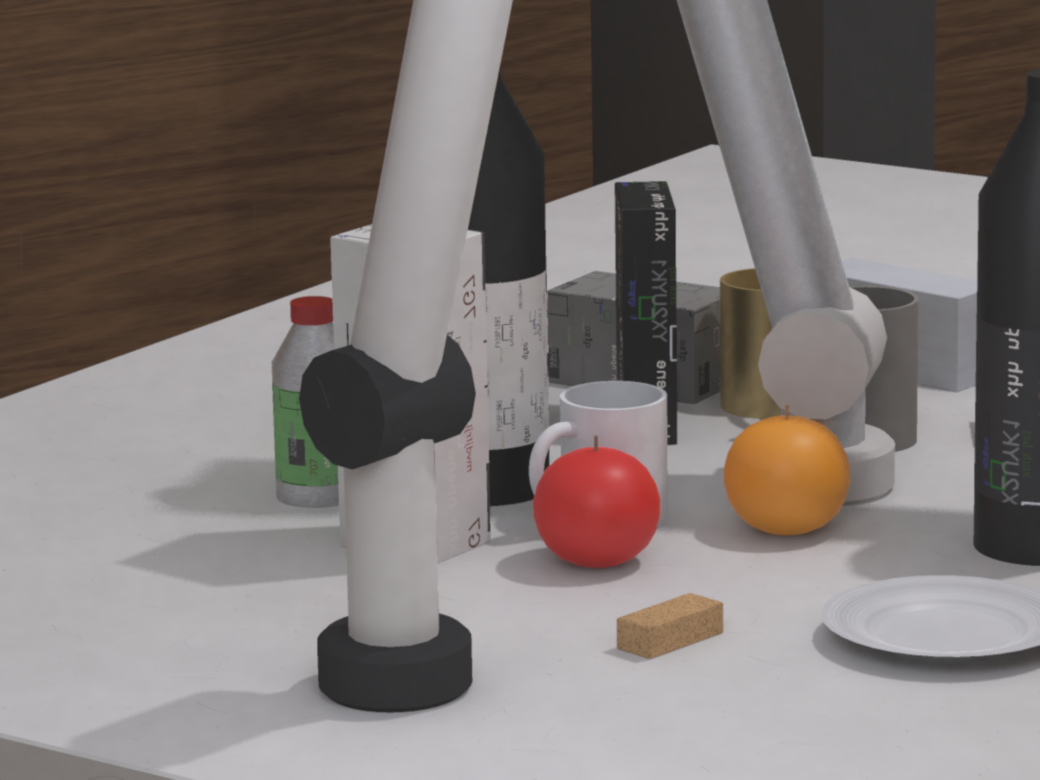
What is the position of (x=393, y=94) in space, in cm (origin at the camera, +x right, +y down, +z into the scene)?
(-18.8, -43.9, 578.4)

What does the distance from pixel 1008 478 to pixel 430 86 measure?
0.550 metres

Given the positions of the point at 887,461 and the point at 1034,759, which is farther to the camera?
the point at 887,461

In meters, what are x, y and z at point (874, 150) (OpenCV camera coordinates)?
(0.385, -0.260, 4.236)

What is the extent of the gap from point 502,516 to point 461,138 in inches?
20.33

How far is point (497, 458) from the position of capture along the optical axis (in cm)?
262.9

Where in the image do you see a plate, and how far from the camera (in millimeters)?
[938,617], 2389 millimeters

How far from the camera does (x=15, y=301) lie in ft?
18.033

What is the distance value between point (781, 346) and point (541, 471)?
0.622 ft

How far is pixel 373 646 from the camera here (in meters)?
2.262

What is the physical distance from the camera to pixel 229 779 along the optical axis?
215.9 centimetres

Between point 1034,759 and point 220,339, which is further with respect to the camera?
point 220,339

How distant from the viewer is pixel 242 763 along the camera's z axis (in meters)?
2.182

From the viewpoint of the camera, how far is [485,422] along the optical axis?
2538mm

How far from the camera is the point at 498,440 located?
262.6 cm

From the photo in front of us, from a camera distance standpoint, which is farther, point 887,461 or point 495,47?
point 887,461

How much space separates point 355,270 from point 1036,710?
1.775 ft

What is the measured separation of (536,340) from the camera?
8.613ft
